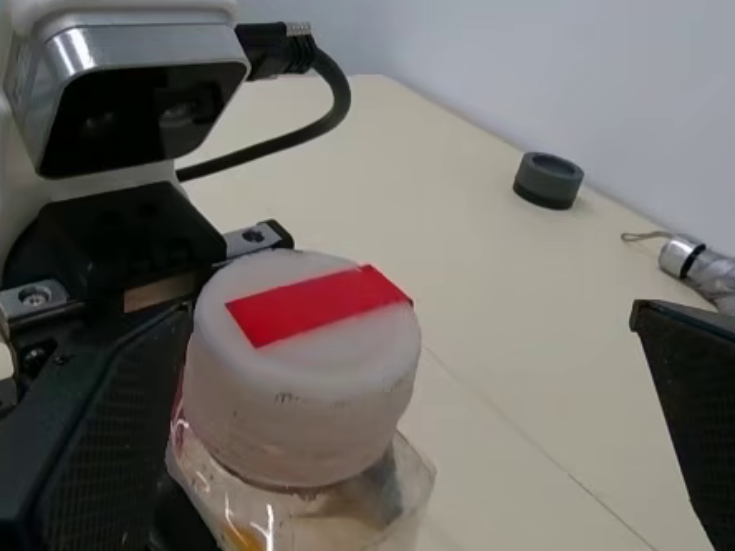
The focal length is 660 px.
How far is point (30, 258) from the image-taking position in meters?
0.165

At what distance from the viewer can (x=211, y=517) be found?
12.1cm

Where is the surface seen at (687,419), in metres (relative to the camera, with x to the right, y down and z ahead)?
(0.043, 0.019, 0.089)

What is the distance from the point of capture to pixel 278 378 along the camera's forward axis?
0.350 feet

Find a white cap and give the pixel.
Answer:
(303, 356)

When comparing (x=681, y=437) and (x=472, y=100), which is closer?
(x=681, y=437)

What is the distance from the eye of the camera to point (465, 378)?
403 millimetres

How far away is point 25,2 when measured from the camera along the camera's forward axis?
119mm

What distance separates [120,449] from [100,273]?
0.085 metres

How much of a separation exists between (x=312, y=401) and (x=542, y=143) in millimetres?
728

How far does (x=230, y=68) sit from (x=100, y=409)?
0.311 feet

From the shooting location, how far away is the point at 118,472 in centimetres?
7.2

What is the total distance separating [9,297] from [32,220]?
27 mm

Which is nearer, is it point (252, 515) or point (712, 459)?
point (712, 459)

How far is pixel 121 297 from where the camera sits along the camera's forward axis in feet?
0.500

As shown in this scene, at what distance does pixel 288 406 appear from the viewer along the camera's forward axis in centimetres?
10.7

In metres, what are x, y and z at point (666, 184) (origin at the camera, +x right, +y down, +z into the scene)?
(0.310, -0.095, 0.681)

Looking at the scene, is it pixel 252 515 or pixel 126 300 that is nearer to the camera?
pixel 252 515
